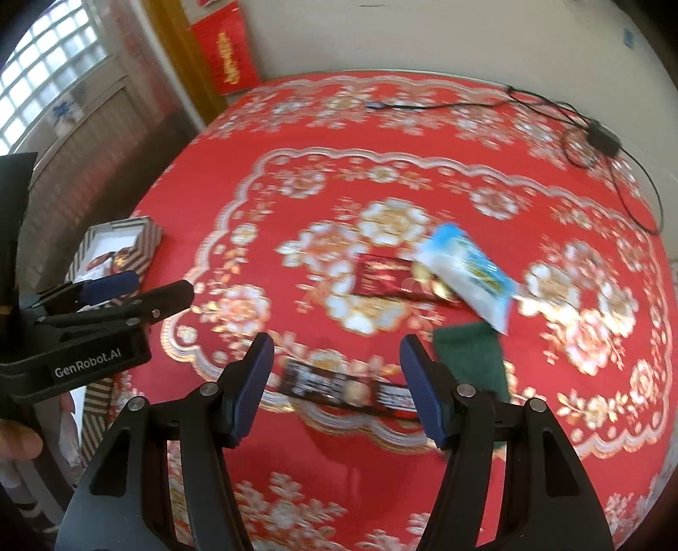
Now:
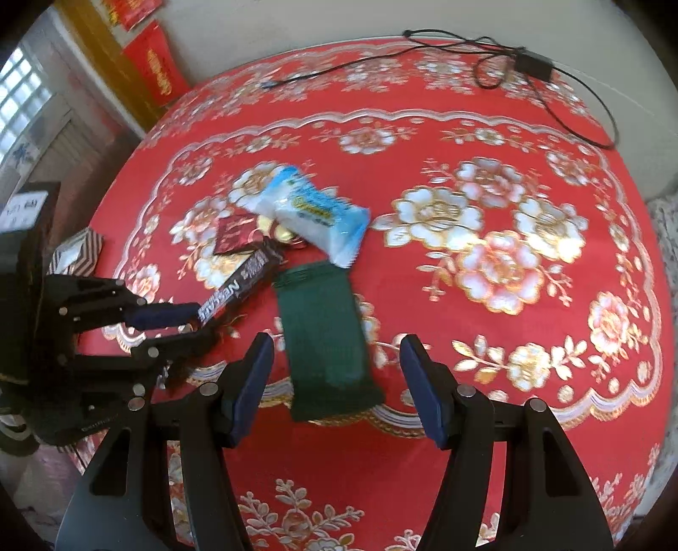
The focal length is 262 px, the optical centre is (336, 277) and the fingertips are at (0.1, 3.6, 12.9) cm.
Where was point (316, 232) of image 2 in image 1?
[481, 298]
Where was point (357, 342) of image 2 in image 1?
[502, 394]
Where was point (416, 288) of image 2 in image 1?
[540, 352]
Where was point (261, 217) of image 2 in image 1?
[419, 268]
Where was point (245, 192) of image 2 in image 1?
[380, 229]
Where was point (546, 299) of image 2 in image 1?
[610, 364]
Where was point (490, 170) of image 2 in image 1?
[583, 253]
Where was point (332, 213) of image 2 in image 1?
[503, 287]
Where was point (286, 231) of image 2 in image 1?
[444, 288]
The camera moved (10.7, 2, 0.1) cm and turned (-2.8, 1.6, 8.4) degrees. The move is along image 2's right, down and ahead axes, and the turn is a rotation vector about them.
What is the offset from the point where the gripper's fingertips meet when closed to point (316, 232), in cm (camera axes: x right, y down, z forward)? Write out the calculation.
Match in image 1: (481, 298)
Lens distortion: too large to triangulate
Depth by eye ≈ 15.9 cm
Right of the camera = (x - centre x) × depth / focal length = (316 - 336) × 15.9 / 262 = -1.2 cm
Down from the camera = (y - centre y) × depth / focal length = (232 - 277) × 15.9 / 262 = -2.7 cm
From the fingertips = (right, down, depth) - fingertips = (-1.2, -2.7, 15.9) - (0.1, 3.6, 12.9) = (-1.3, -6.3, 3.0) cm
Would closing now pinch that exact spot? no
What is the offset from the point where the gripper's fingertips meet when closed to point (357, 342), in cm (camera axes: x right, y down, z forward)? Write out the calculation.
Match in image 1: (502, 394)
Lens distortion: too large to triangulate
Depth by eye ≈ 13.7 cm
Right of the camera = (x - centre x) × depth / focal length = (357 - 336) × 13.7 / 262 = 1.1 cm
Down from the camera = (y - centre y) × depth / focal length = (342 - 277) × 13.7 / 262 = 3.4 cm
From the fingertips = (right, down, depth) - fingertips = (1.1, 3.4, 13.7) - (0.1, 3.6, 12.9) = (1.0, -0.2, 0.8) cm
Would closing now pinch that exact spot? maybe
